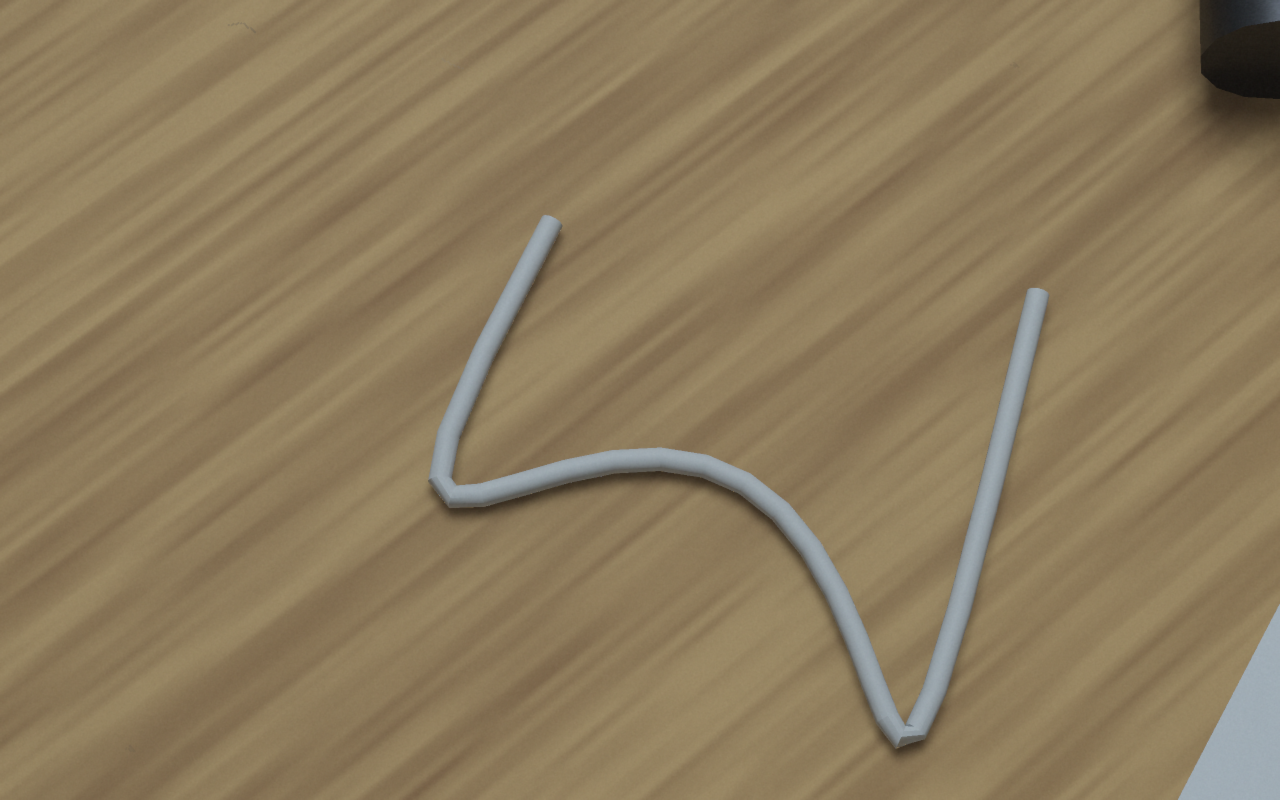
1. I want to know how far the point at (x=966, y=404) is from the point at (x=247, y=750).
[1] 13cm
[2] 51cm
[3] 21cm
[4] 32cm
1
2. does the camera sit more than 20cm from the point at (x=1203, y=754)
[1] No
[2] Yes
2
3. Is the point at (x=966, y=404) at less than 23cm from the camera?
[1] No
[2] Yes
1
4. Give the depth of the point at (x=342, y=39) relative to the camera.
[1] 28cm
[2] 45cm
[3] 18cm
2
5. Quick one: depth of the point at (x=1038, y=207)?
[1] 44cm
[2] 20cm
1
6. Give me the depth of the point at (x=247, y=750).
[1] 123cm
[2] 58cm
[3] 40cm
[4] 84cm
3
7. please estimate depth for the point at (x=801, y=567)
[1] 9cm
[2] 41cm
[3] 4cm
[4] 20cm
2
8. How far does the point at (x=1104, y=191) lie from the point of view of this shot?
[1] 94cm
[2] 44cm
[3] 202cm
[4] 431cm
2
